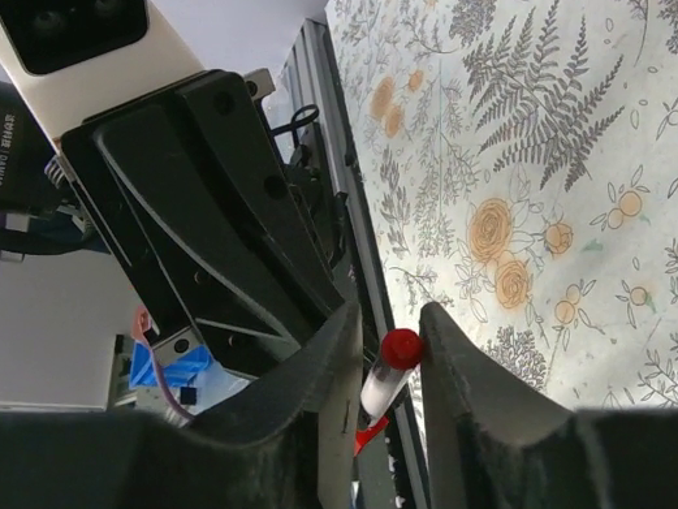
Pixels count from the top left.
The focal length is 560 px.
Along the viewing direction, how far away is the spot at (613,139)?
~10.2 inches
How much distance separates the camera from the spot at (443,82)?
~16.3 inches
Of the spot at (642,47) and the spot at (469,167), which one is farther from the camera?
the spot at (469,167)
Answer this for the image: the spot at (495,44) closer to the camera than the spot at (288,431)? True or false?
false
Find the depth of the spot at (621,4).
~10.6 inches
